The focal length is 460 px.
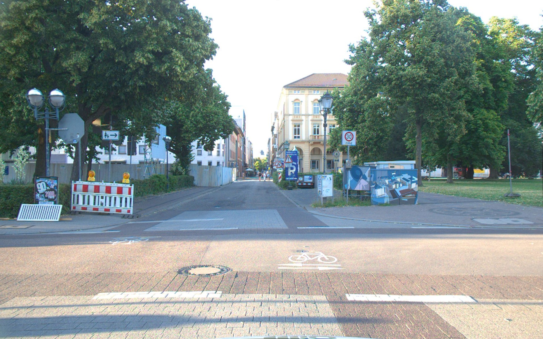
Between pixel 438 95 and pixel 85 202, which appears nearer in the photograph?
pixel 85 202

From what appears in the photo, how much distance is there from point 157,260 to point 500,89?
40.4m

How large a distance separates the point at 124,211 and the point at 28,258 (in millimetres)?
8132

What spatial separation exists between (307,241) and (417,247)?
79.6 inches

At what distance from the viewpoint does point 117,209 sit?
15580 mm

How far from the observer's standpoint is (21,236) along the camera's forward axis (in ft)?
34.4

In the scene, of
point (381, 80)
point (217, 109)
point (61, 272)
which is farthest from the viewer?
point (217, 109)

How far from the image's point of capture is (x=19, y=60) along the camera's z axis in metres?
15.5

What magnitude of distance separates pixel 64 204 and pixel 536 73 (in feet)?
70.1

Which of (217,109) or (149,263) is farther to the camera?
(217,109)

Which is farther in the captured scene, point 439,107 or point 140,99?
point 439,107

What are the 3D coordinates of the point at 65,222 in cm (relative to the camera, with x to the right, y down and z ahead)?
(-614, 154, 1332)

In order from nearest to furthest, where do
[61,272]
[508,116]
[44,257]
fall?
[61,272] < [44,257] < [508,116]

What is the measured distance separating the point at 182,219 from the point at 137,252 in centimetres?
619

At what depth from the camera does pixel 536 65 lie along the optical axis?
19664mm

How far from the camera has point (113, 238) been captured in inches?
383

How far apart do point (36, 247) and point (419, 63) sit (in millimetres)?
25296

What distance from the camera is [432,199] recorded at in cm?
2021

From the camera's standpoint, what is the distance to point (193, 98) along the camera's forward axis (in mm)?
18830

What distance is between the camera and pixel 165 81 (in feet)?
61.4

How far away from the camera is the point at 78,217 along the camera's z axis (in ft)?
48.0

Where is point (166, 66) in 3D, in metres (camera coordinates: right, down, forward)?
(-3.88, -3.40, 16.17)

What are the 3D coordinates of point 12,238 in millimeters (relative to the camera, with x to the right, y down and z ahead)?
(-5816, 1519, 10091)
